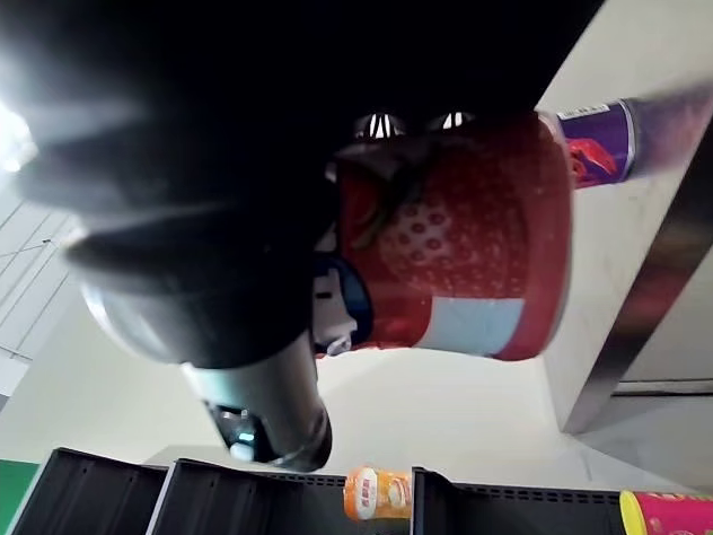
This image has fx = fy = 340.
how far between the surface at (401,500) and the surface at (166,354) 60.4 cm
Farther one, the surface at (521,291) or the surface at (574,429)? the surface at (574,429)
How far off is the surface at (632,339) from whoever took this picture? 33.3 cm
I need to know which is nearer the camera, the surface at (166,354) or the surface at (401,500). the surface at (166,354)
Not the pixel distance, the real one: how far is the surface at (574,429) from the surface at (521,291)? 71.3 cm
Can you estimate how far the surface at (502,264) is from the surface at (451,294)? 1.4 cm
